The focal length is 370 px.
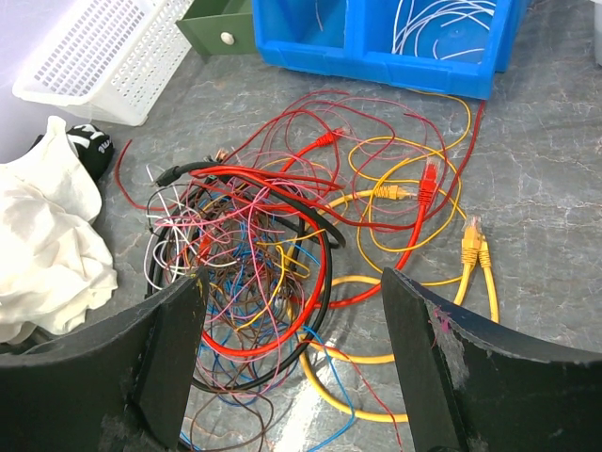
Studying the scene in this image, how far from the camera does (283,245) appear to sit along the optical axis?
40.3 cm

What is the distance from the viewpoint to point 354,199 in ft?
1.322

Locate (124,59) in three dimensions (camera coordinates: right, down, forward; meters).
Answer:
(-0.250, -0.239, 0.520)

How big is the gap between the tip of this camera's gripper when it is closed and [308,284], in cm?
23.0

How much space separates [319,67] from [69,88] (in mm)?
507

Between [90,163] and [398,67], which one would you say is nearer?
[398,67]

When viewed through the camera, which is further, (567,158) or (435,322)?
(567,158)

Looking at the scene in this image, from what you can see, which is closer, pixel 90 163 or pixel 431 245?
pixel 431 245

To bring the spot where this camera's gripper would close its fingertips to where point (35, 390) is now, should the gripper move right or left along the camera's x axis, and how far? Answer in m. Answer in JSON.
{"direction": "left", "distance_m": 0.036}

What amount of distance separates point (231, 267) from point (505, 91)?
356 millimetres

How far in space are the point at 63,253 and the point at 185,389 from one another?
440 mm

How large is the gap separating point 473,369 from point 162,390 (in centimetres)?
7.8

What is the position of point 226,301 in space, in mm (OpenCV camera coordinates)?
(-79, 81, 397)

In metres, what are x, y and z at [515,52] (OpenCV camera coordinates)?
(0.247, -0.199, 0.414)

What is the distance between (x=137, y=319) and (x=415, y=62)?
1.279 ft

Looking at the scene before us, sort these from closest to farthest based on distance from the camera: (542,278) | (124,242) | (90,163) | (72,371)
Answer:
(72,371)
(542,278)
(124,242)
(90,163)

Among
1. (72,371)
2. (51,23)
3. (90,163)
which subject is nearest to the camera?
(72,371)

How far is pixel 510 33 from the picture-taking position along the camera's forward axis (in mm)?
357

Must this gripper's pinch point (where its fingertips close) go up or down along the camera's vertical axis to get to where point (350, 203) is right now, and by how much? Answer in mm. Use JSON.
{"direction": "up", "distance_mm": 46}

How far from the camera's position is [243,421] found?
1.143 ft

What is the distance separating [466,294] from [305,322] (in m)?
0.149

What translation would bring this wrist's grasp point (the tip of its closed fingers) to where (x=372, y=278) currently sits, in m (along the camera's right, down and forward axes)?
(0.073, 0.029, 0.208)

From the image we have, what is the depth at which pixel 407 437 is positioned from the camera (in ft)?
0.973

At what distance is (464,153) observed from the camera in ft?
1.260

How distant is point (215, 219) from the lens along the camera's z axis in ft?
1.426

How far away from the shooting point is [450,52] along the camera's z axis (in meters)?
0.442

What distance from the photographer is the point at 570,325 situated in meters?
0.290
